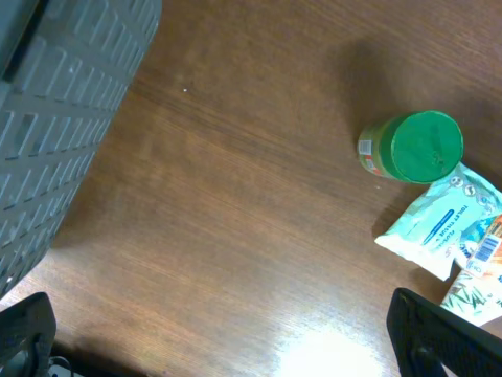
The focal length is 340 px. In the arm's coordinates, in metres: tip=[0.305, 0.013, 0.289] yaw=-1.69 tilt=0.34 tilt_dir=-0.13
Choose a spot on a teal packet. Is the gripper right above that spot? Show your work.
Teal packet: at (460, 200)
Spot straight below the gripper: (222, 189)
Gap right in the image ~ 0.245 m
Gap up in the image ~ -0.004 m
Image right, in the arm's axes = (cos(yaw), sin(yaw)) = (cos(-1.69), sin(-1.69)) = (-0.119, -0.993)
Image up, in the arm's axes = (-sin(yaw), cos(yaw)) = (0.993, -0.119)
Move = gap right * image right + gap up * image up = 0.245 * (-0.119, -0.993) + (-0.004) * (0.993, -0.119) = (-0.033, -0.243) m
Goal = tip + move = (0.305, 0.013) + (-0.033, -0.243) = (0.272, -0.230) m
Length of the move = sqrt((-0.033)**2 + (-0.243)**2) = 0.245 m
Lined up (within 0.02 m)? 0.245 >= 0.02, so no
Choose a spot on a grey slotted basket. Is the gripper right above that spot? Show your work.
Grey slotted basket: at (21, 134)
Spot straight below the gripper: (222, 189)
Gap right in the image ~ -0.105 m
Gap up in the image ~ 0.053 m
Image right, in the arm's axes = (cos(yaw), sin(yaw)) = (cos(-1.69), sin(-1.69)) = (-0.119, -0.993)
Image up, in the arm's axes = (-sin(yaw), cos(yaw)) = (0.993, -0.119)
Move = gap right * image right + gap up * image up = -0.105 * (-0.119, -0.993) + 0.053 * (0.993, -0.119) = (0.065, 0.098) m
Goal = tip + move = (0.305, 0.013) + (0.065, 0.098) = (0.370, 0.111) m
Length of the move = sqrt(0.065**2 + 0.098**2) = 0.118 m
Lined up (within 0.02 m)? 0.118 >= 0.02, so no
